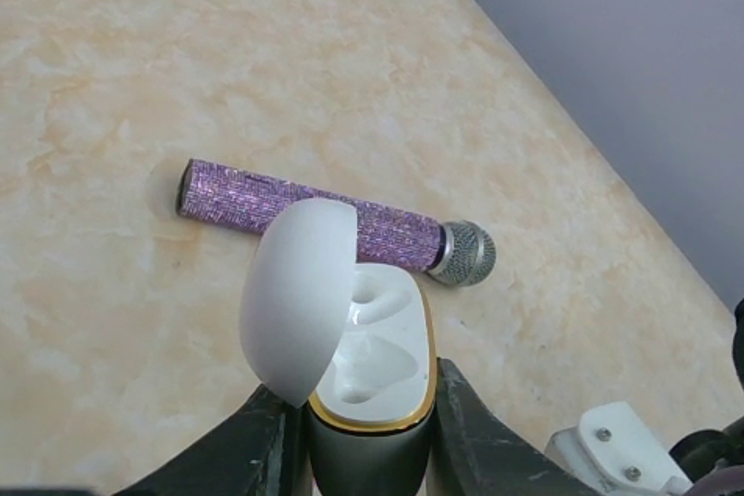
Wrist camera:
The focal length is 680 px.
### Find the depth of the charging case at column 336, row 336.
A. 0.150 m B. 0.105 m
B

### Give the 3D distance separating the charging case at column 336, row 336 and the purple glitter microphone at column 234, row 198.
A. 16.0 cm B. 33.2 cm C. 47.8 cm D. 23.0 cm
B

